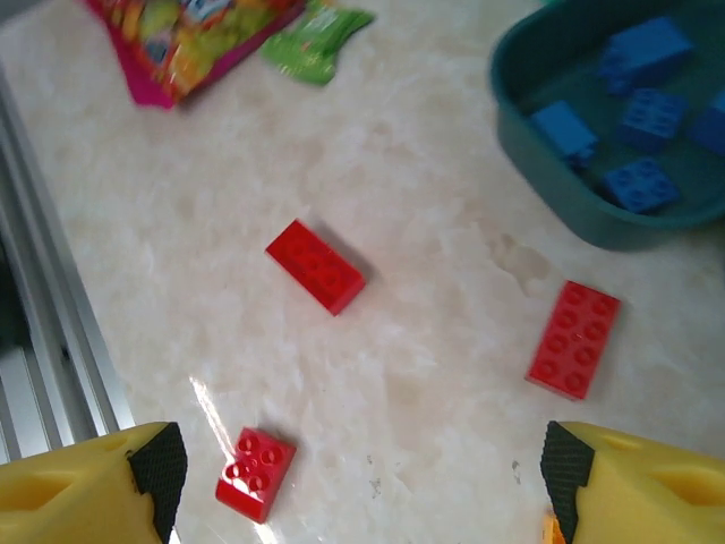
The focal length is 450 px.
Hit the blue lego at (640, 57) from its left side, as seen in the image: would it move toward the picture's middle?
No.
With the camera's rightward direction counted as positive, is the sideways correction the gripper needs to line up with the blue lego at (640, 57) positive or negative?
Positive.
